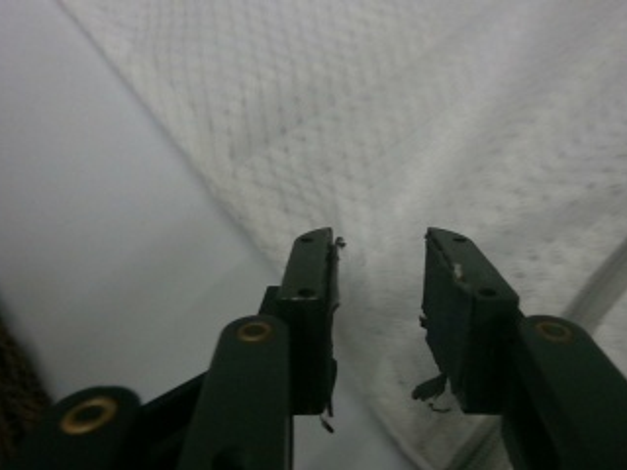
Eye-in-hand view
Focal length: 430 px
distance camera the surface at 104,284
The surface at 104,284 sits about 0.141 m away.
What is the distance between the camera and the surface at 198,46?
I'd say 0.169 m.
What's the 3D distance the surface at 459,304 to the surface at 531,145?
That's roughly 0.085 m.
